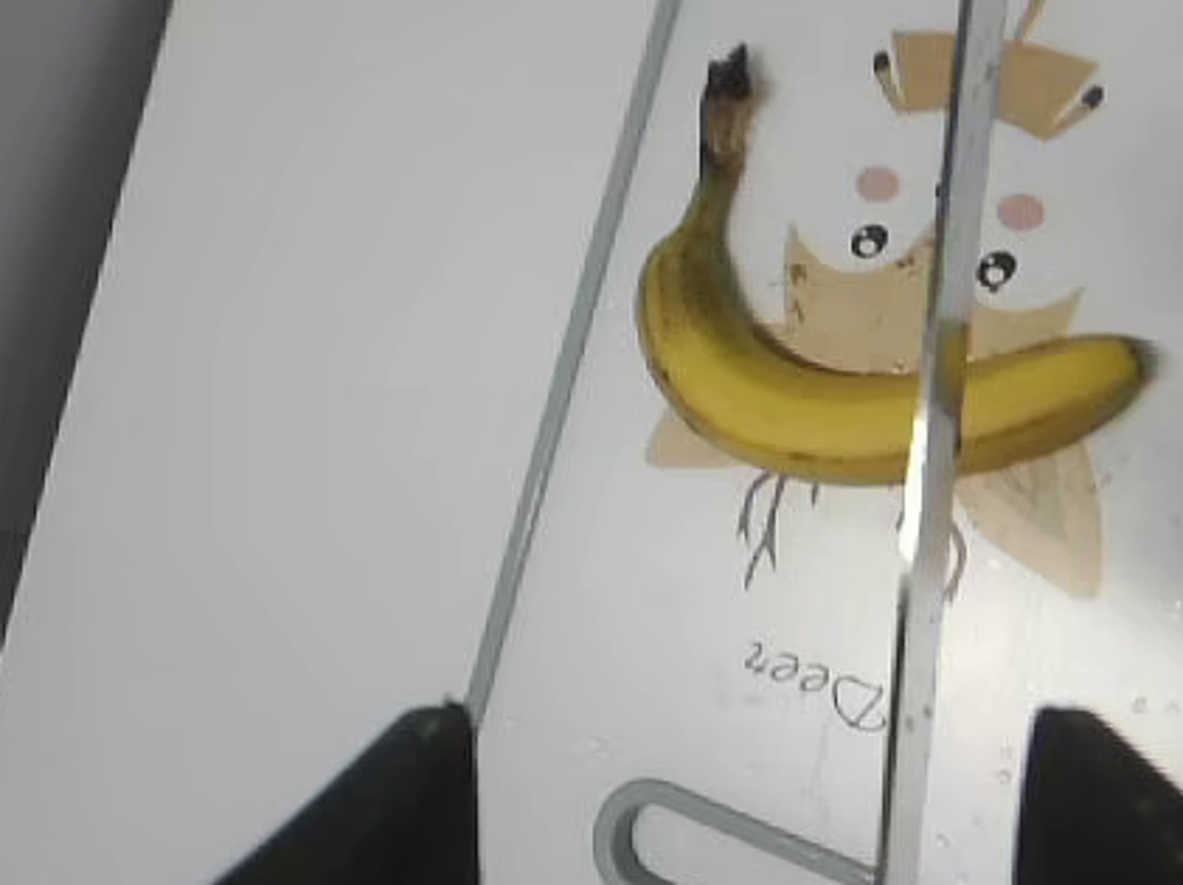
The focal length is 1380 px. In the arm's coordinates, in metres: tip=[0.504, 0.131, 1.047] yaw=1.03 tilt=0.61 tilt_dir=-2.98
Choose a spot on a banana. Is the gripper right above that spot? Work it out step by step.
Banana: at (785, 417)
Going straight down, the gripper lands at: (1151, 659)
Offset right in the picture ~ -0.091 m
Offset up in the picture ~ 0.064 m
Picture right, in the arm's axes = (cos(yaw), sin(yaw)) = (cos(1.03), sin(1.03)) = (0.515, 0.857)
Picture up, in the arm's axes = (-sin(yaw), cos(yaw)) = (-0.857, 0.515)
Move = offset right * picture right + offset up * picture up = -0.091 * (0.515, 0.857) + 0.064 * (-0.857, 0.515) = (-0.102, -0.045) m
New position = tip + move = (0.504, 0.131) + (-0.102, -0.045) = (0.402, 0.086) m
Distance to move = sqrt((-0.102)**2 + (-0.045)**2) = 0.111 m
Lined up (within 0.02 m)? 0.111 >= 0.02, so no
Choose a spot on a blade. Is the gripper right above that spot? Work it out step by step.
Blade: at (923, 574)
Going straight down, the gripper lands at: (1151, 659)
Offset right in the picture ~ -0.061 m
Offset up in the picture ~ 0.022 m
Picture right, in the arm's axes = (cos(yaw), sin(yaw)) = (cos(1.03), sin(1.03)) = (0.515, 0.857)
Picture up, in the arm's axes = (-sin(yaw), cos(yaw)) = (-0.857, 0.515)
Move = offset right * picture right + offset up * picture up = -0.061 * (0.515, 0.857) + 0.022 * (-0.857, 0.515) = (-0.050, -0.041) m
New position = tip + move = (0.504, 0.131) + (-0.050, -0.041) = (0.454, 0.090) m
Distance to move = sqrt((-0.050)**2 + (-0.041)**2) = 0.065 m
Lined up (within 0.02 m)? 0.065 >= 0.02, so no
